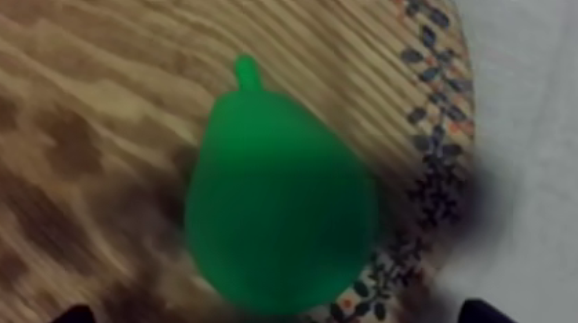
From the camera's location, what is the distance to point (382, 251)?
0.22 metres

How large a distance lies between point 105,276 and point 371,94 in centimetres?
15.0

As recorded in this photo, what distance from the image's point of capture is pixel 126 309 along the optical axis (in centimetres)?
24.2

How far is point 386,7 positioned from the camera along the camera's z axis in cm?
20.8

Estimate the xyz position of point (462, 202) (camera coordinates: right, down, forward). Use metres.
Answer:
(0.070, 0.016, 0.208)

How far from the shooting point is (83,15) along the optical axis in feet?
0.75

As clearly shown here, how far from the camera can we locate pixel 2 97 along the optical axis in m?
0.24

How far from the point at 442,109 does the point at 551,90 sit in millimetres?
53

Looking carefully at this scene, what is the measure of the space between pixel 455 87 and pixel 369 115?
0.04m

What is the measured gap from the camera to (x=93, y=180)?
23.6 cm

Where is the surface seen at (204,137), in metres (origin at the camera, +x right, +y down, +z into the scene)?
(-0.035, -0.010, 0.221)

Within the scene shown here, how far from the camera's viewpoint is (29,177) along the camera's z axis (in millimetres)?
239

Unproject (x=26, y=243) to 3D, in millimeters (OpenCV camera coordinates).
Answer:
(-132, 41, 244)

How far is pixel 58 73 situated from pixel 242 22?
91 millimetres

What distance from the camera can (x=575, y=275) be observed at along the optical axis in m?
0.21

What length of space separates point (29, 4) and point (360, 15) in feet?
0.52

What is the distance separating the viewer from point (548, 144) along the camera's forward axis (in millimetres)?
211

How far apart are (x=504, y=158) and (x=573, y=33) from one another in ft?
0.21
